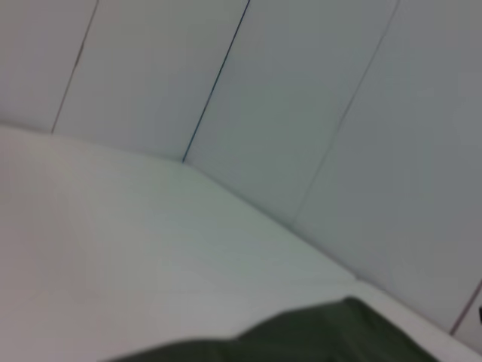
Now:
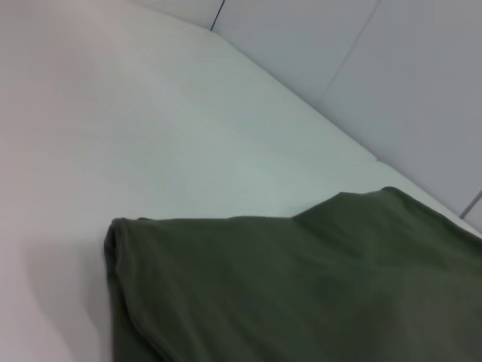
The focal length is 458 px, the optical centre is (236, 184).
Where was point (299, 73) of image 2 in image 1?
[270, 195]
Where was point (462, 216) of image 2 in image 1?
[451, 332]
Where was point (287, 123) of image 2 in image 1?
[260, 250]
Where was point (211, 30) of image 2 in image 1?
[183, 162]
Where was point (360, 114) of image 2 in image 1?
[334, 231]
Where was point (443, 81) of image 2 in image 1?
[409, 195]
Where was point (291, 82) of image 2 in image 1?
[263, 204]
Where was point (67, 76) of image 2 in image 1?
[23, 235]
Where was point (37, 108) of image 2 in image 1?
out of view
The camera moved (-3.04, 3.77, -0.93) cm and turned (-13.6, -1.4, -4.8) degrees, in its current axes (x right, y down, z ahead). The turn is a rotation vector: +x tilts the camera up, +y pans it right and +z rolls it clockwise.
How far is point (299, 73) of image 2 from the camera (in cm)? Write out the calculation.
In image 1: (270, 195)
Lens distortion: small
Without the rotation = (270, 195) rotated by (13.6, 1.4, 4.8) degrees = (286, 88)
Shift in y = 88 - 73 = 15 px
Pixels from centre = 88 - 184 = -96 px
Depth = (focal length * move down - pixels from centre * move ahead) / shift = (458 * 3.77 - (-96) * (-0.93)) / 15 = (1726.66 - 89.28) / 15 = 1637.38 / 15 = 109.2 cm
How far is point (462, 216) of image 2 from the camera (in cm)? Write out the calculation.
In image 1: (451, 332)
Lens distortion: small
Without the rotation = (451, 332) rotated by (13.6, 1.4, 4.8) degrees = (445, 237)
Shift in y = 237 - 216 = 21 px
Pixels from centre = 237 - 184 = 53 px
Depth = (focal length * move down - pixels from centre * move ahead) / shift = (458 * 3.77 - 53 * (-0.93)) / 21 = (1726.66 - (-49.29)) / 21 = 1775.95 / 21 = 84.6 cm
